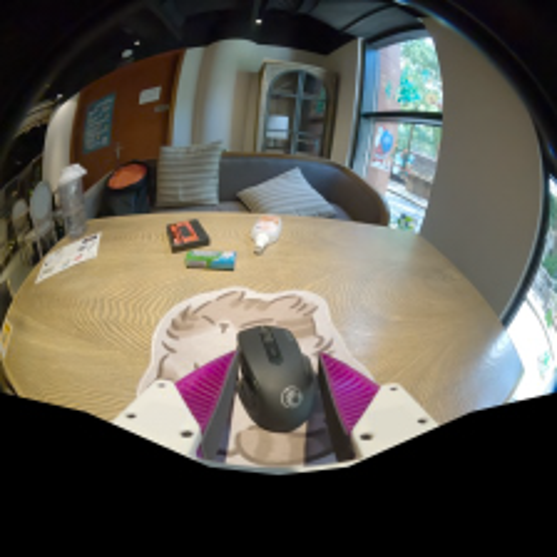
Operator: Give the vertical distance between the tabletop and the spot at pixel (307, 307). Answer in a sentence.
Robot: It's 0.0 cm up.
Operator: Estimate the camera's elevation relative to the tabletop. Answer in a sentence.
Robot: It's 20.1 cm up.
